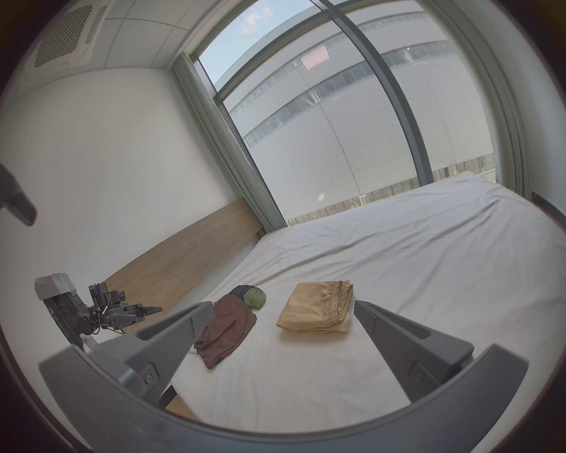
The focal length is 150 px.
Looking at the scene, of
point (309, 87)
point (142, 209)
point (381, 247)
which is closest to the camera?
point (381, 247)

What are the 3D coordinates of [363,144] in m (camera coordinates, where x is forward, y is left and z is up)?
(1.059, -0.657, 0.668)

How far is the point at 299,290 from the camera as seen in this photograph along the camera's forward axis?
58.2cm

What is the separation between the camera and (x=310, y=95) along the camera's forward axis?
1043 mm

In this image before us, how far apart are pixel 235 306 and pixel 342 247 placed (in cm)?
61.0

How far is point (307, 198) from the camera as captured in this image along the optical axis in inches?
57.49

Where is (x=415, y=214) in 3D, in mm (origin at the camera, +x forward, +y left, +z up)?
(656, -706, 67)

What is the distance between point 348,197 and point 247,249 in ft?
3.554

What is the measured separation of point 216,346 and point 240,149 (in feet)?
5.037

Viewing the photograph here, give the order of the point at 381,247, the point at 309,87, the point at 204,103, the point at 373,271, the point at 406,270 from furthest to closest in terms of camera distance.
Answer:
1. the point at 204,103
2. the point at 309,87
3. the point at 381,247
4. the point at 373,271
5. the point at 406,270

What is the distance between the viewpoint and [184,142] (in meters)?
1.258

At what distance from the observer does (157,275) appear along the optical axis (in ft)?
2.603

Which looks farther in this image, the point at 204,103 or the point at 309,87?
the point at 204,103

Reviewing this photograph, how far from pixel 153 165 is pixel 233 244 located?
984 millimetres

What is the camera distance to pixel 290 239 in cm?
123.5

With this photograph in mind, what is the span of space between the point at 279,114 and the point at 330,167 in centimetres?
68.9

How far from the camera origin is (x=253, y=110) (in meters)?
1.299

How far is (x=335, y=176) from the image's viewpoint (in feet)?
4.151

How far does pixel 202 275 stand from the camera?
1.037 meters

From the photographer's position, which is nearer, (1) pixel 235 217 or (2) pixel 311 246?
(2) pixel 311 246

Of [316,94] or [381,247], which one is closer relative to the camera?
[381,247]

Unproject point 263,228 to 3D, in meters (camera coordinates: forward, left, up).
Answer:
(1.701, 0.212, -0.012)

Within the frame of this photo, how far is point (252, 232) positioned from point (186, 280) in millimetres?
793
